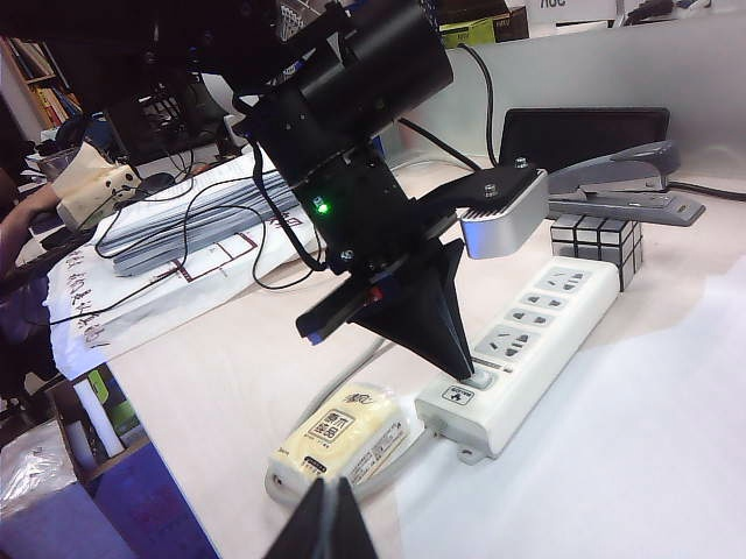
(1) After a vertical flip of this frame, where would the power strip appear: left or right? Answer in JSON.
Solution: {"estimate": "right"}
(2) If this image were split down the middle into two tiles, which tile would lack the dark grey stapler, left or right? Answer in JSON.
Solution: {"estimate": "left"}
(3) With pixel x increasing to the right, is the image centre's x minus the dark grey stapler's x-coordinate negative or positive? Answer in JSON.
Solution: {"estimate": "negative"}
